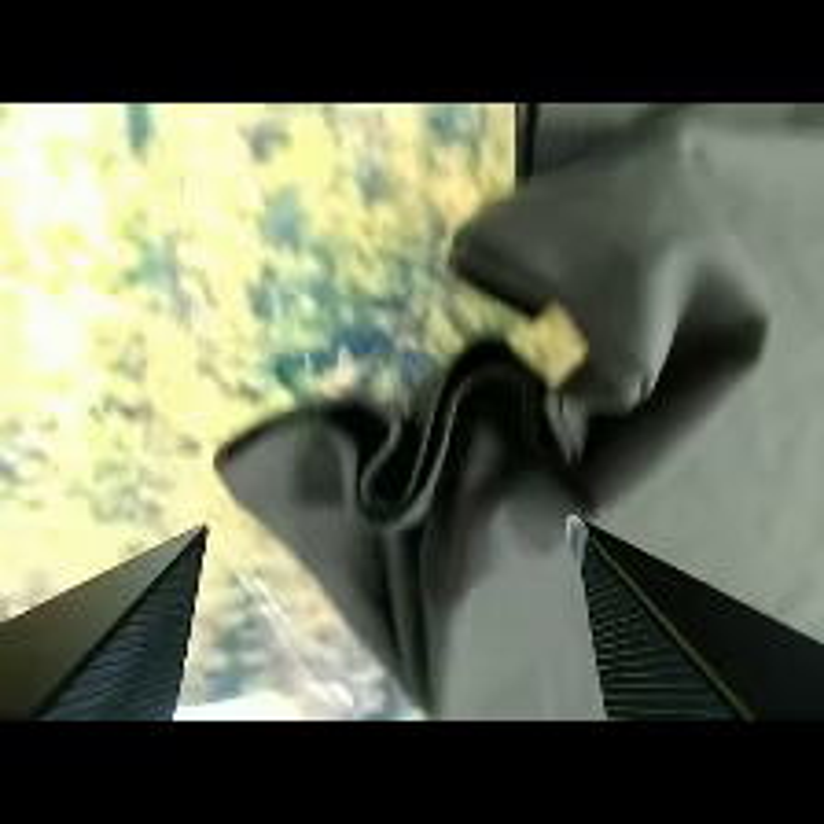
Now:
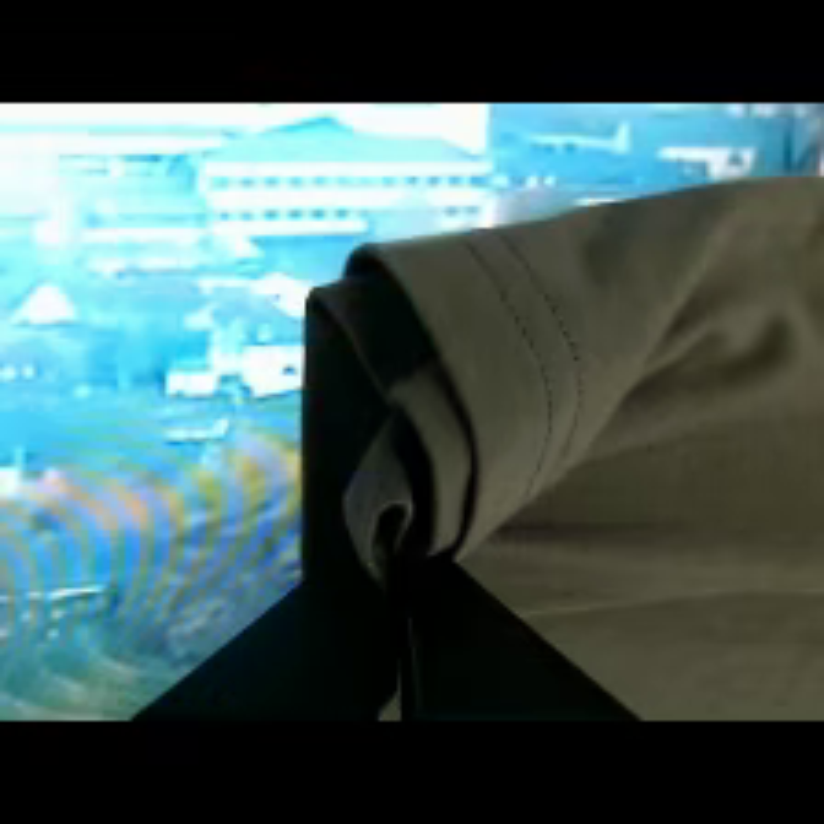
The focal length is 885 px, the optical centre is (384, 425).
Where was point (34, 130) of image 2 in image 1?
out of view
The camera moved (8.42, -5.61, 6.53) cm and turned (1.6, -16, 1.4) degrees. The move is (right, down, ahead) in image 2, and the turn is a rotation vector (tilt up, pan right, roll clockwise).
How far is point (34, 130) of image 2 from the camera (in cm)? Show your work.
In image 1: out of view, so can't triangulate
Depth by eye ~ 15.6 cm
